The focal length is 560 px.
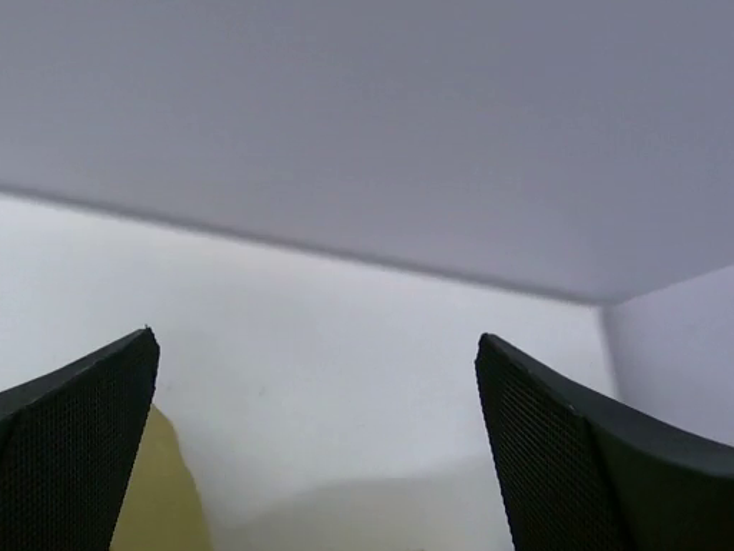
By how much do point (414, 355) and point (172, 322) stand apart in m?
0.259

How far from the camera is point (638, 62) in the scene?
34.5 centimetres

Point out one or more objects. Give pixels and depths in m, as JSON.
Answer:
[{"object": "wall", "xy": [339, 100], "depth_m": 0.359}]

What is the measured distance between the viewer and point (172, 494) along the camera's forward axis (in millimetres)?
399

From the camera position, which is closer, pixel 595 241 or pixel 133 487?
pixel 133 487

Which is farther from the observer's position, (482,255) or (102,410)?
(482,255)

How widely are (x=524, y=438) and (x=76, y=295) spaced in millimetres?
422

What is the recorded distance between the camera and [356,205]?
496mm

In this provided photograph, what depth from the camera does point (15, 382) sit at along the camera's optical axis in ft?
1.304

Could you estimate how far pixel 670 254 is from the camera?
65.9cm

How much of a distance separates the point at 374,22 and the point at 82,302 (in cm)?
31.6

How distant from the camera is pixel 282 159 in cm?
42.0

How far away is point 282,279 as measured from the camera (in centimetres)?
55.0

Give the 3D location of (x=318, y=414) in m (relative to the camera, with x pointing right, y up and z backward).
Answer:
(-0.046, -0.130, -0.522)

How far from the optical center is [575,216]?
21.62 inches

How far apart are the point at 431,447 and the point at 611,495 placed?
52.2 cm

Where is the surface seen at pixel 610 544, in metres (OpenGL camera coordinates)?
(0.034, -0.037, -0.079)

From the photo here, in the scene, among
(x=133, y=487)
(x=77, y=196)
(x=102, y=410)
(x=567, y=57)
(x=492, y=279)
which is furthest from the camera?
(x=492, y=279)
